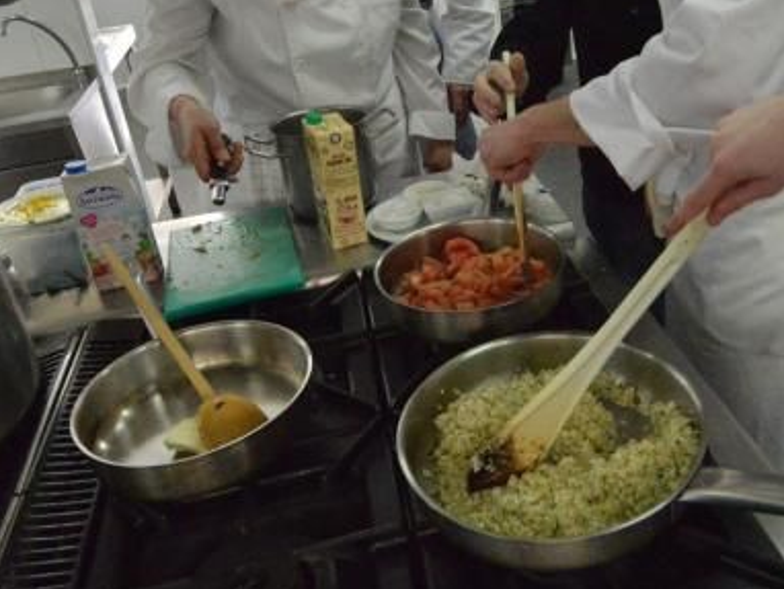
- How much is the distance from the wooden spoon at (x=577, y=374) to the stainless steel saucepan at (x=616, y=536)? Answer in millimeters.
- My estimate is 231 mm.
- Is the stainless steel saucepan at (x=616, y=536) nearer the camera than the wooden spoon at (x=577, y=374), or is it the reverse?
- The stainless steel saucepan, I think.
